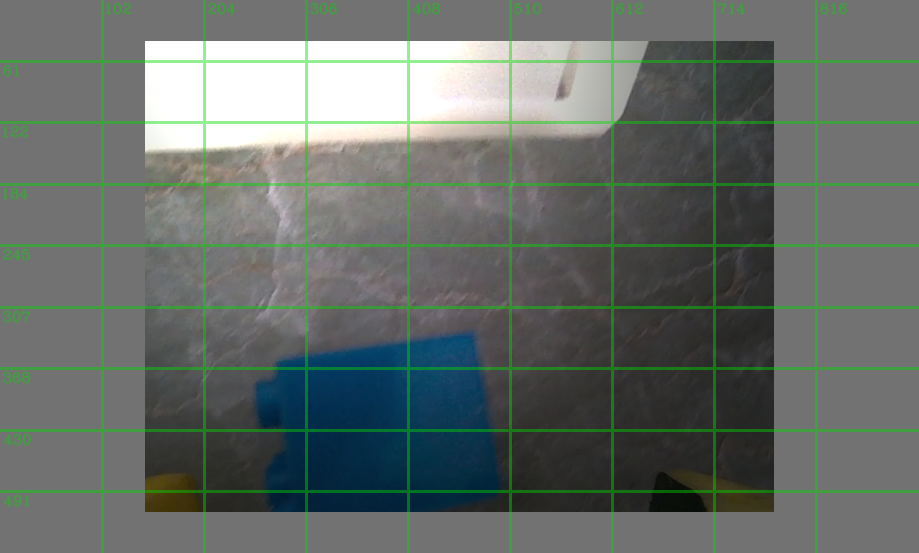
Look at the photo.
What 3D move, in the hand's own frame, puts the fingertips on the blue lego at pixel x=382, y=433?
Left by 0.7cm, then up by 1.3cm, then forward by 0.3cm
